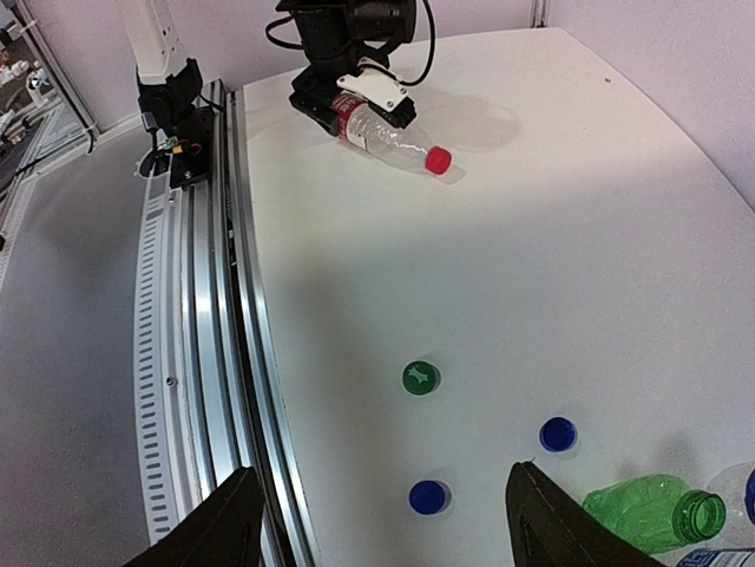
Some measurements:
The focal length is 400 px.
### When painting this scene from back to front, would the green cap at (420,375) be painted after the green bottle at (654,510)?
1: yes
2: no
2

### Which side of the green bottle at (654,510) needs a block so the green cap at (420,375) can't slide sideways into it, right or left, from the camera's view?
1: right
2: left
2

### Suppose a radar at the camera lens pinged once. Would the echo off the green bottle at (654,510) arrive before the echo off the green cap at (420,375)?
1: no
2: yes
2

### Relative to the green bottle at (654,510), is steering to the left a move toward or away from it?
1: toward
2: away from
2

